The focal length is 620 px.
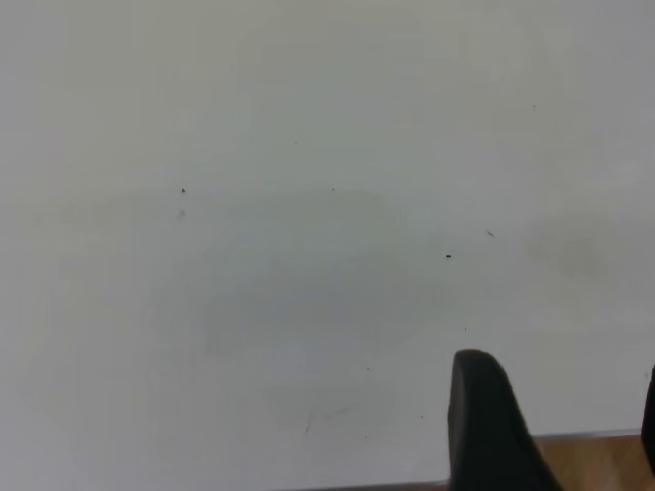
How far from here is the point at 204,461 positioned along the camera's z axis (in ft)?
1.322

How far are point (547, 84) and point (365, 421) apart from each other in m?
0.333

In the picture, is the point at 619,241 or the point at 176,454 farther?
the point at 619,241

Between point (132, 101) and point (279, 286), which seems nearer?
point (279, 286)

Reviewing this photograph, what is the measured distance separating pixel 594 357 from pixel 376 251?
169 mm

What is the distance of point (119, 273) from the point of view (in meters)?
0.460

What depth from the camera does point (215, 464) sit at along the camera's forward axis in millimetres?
402

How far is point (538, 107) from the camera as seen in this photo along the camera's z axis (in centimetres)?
53.6

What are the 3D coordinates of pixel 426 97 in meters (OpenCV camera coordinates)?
(0.079, -0.133, 0.538)

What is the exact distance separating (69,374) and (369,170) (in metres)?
0.267

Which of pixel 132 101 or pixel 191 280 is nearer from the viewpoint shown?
pixel 191 280

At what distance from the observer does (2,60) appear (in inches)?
21.63

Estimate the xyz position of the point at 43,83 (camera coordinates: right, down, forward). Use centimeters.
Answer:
(-24.7, -14.5, 53.9)

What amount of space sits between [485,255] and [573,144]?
0.132m

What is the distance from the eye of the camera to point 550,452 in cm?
42.6

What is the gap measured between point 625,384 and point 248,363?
0.843 ft

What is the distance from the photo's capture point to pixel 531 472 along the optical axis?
8.5cm

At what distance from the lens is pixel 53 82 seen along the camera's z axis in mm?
539

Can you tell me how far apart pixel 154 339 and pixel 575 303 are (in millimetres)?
300

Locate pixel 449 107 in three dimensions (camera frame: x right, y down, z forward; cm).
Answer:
(9.8, -12.3, 53.4)

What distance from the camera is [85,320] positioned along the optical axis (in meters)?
0.444
